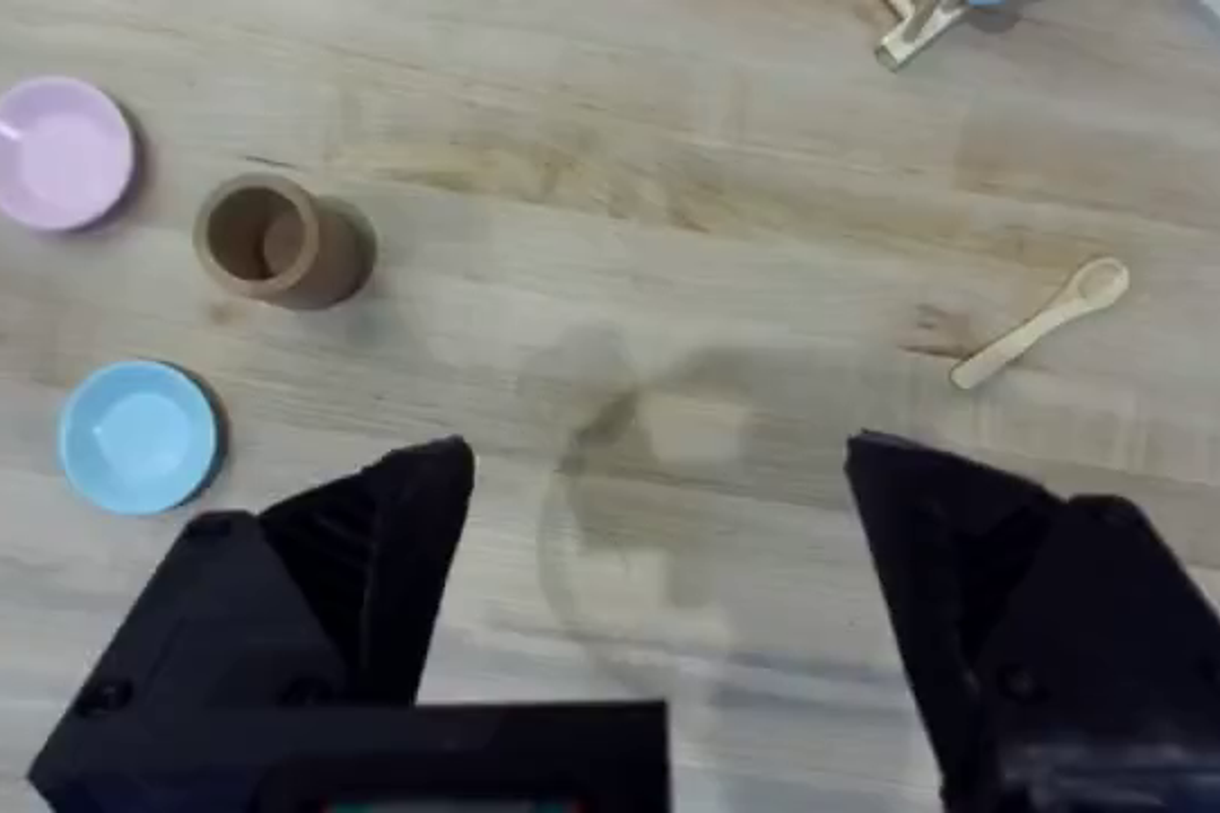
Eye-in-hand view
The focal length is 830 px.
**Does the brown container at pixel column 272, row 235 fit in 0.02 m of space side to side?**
no

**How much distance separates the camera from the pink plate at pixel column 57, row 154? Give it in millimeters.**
~430 mm

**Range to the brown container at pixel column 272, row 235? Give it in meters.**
~0.422 m

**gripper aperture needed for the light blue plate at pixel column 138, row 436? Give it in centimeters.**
~8.5 cm

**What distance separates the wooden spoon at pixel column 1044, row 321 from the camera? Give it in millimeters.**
~443 mm

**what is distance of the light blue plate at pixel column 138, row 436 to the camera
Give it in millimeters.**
~429 mm

